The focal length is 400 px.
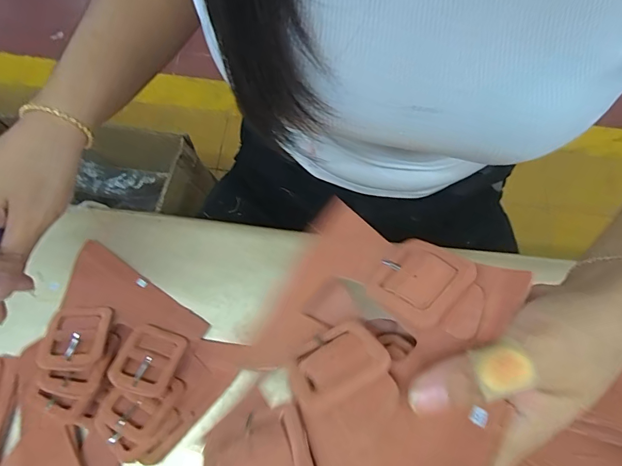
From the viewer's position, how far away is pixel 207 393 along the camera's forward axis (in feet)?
1.14

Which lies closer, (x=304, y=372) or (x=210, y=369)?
(x=304, y=372)

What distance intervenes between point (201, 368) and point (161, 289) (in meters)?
0.08

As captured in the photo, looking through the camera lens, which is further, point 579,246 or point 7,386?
point 579,246

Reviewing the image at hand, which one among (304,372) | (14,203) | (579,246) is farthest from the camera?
(579,246)

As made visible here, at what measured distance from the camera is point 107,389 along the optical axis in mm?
344

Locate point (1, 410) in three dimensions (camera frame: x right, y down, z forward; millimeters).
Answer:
(-252, 145, 339)

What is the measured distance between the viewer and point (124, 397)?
1.070 ft

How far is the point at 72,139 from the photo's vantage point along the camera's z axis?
28.0cm

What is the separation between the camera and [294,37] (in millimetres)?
204

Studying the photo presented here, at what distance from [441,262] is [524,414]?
0.08m

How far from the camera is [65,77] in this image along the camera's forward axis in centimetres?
28.9

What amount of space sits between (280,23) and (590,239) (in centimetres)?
115.1

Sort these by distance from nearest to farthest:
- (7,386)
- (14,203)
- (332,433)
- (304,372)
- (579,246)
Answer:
(332,433) < (304,372) < (14,203) < (7,386) < (579,246)

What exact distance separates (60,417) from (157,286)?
0.398 feet

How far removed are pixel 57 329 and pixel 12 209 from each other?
0.412 ft

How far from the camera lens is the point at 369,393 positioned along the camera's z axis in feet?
0.57

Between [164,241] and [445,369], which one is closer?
[445,369]

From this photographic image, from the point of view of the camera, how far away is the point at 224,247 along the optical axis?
39.6cm

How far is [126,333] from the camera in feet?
1.17

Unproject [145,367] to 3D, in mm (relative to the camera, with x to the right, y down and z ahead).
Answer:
(-134, 110, 334)

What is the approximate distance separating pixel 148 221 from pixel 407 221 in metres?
0.26

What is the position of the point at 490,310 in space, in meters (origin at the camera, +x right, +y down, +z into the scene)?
(0.091, 0.039, 0.199)
